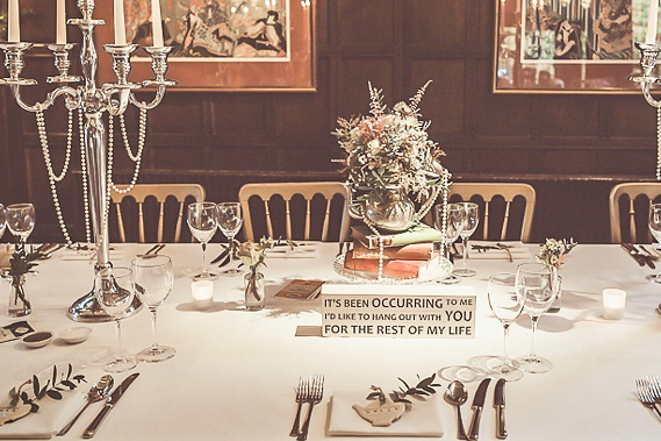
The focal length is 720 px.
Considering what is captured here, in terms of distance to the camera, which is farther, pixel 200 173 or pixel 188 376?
pixel 200 173

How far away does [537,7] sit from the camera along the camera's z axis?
4398mm

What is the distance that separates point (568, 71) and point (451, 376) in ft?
10.6

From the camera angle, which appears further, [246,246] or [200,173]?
[200,173]

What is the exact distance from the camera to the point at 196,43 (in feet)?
15.4

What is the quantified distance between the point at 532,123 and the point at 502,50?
0.52m

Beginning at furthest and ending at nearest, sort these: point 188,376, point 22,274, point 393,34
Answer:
1. point 393,34
2. point 22,274
3. point 188,376

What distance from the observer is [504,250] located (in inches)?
112

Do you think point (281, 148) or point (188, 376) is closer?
point (188, 376)

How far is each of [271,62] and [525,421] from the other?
3.53 m

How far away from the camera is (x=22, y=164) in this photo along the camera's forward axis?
16.7 ft

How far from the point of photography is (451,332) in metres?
2.02

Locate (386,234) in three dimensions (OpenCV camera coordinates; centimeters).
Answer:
(19, 5, 246)

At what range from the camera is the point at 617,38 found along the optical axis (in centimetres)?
438

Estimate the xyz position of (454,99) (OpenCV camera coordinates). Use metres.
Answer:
(0.82, -0.79, 4.64)

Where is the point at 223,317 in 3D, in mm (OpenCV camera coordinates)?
(-320, 288, 2241)

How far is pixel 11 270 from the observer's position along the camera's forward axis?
230cm

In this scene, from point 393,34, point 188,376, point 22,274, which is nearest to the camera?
point 188,376

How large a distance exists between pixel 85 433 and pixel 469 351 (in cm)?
96

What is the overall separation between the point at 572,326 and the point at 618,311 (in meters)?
0.17

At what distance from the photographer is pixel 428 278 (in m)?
2.44

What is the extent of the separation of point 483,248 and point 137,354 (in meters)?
1.46

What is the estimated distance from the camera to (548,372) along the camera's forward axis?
180 centimetres
